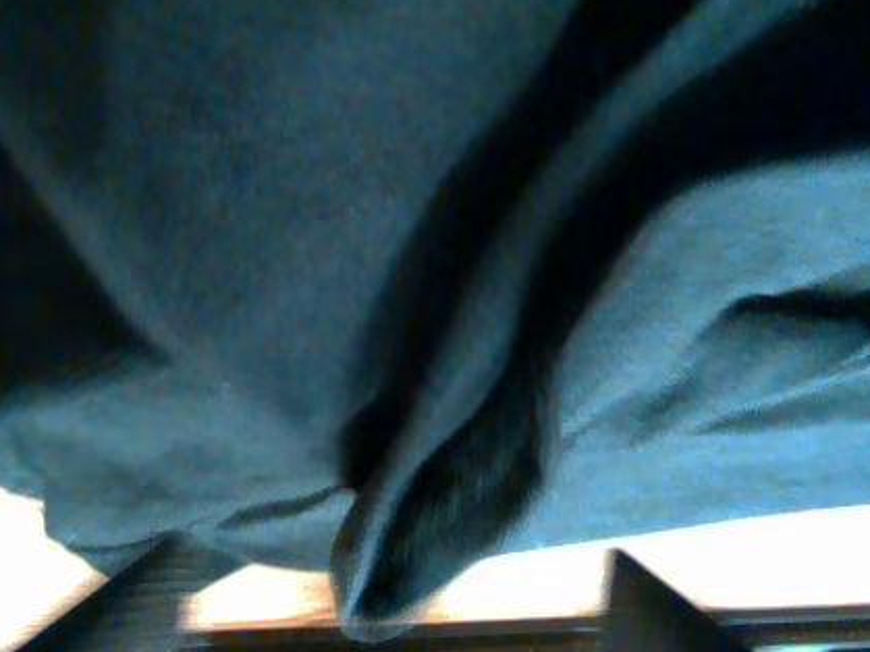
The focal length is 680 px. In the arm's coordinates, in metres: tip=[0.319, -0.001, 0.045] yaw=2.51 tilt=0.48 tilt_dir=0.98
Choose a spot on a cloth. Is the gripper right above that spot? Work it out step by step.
Cloth: pixel (385, 266)
Spot straight below the gripper: (390, 376)
Offset right in the picture ≈ -0.001 m
Offset up in the picture ≈ 0.023 m
Picture right, in the arm's axes = (cos(yaw), sin(yaw)) = (cos(2.51), sin(2.51)) = (-0.807, 0.590)
Picture up, in the arm's axes = (-sin(yaw), cos(yaw)) = (-0.590, -0.807)
Move = offset right × picture right + offset up × picture up = -0.001 × (-0.807, 0.590) + 0.023 × (-0.590, -0.807) = (-0.013, -0.019) m
New position = tip + move = (0.319, -0.001) + (-0.013, -0.019) = (0.306, -0.020) m
Length of the move = √((-0.013)² + (-0.019)²) = 0.023 m
Lined up (within 0.02 m)? 0.023 ≥ 0.02, so no
